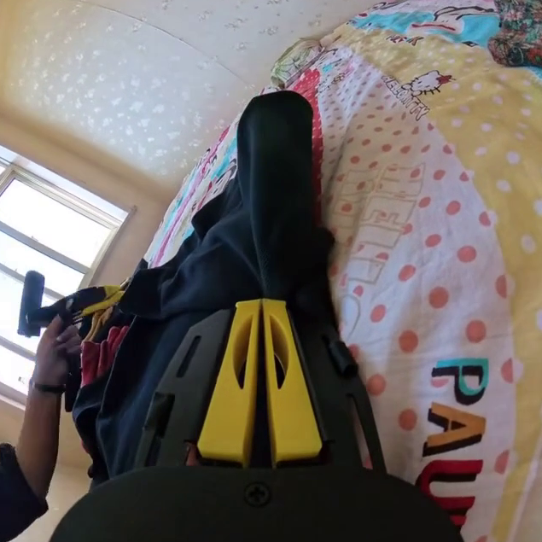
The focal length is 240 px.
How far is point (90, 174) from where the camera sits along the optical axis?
173.6 centimetres

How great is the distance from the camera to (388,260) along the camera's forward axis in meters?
0.115

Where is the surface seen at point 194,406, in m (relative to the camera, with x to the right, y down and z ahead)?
(-0.024, 0.041, 0.063)

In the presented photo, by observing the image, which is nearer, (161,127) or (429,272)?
(429,272)

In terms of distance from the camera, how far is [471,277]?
79 mm

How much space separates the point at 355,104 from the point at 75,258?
2280 millimetres

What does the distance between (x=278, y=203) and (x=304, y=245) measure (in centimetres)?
3.2

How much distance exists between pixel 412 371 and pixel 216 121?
177.1 cm

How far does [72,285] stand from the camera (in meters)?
1.595

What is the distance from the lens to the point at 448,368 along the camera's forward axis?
2.67 inches

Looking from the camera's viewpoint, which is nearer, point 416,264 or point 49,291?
point 416,264

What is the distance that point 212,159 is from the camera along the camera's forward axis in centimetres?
113.1

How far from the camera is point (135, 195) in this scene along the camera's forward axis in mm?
1972

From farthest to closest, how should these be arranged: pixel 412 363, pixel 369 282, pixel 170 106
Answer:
pixel 170 106
pixel 369 282
pixel 412 363

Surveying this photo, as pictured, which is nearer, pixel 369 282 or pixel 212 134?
pixel 369 282

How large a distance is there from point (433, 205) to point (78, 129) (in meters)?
2.480

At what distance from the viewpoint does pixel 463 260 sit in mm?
85

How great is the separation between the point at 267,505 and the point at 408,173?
17.7 centimetres

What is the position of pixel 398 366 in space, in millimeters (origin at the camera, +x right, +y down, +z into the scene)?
(51, 36, 82)

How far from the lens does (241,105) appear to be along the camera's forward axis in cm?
133.3

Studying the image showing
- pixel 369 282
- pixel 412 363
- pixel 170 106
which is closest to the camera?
pixel 412 363

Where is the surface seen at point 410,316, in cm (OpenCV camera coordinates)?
(5.9, 1.7, 9.0)

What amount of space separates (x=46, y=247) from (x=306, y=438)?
7.882 ft
